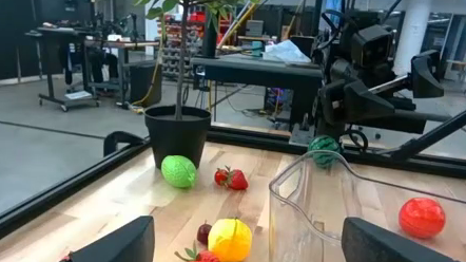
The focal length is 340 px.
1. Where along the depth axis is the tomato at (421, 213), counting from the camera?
Depth: 45.9 cm.
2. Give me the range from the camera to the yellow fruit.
The depth is 37.6 cm.
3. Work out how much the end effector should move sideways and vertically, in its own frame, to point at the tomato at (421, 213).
The alignment correction needed for the tomato at (421, 213) in gripper coordinates is 26.2 cm to the right and 15.5 cm down.
